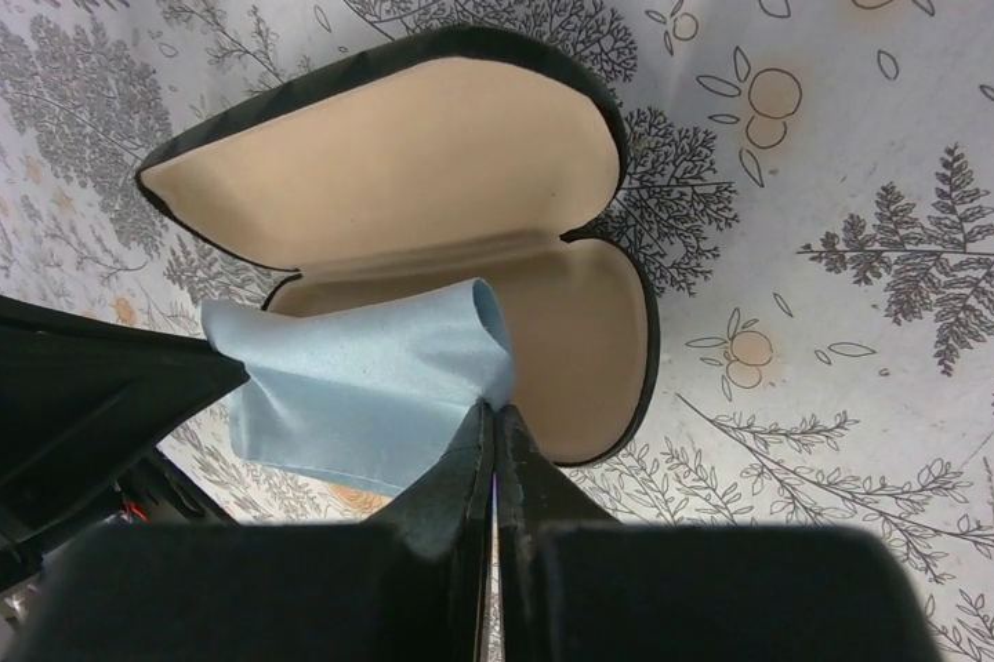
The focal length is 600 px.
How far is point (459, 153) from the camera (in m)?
0.14
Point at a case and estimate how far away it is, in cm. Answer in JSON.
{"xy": [402, 175], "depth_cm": 15.7}
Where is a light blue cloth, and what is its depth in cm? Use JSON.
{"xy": [358, 396], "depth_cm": 17.5}
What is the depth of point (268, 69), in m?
0.20
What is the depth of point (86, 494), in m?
0.19
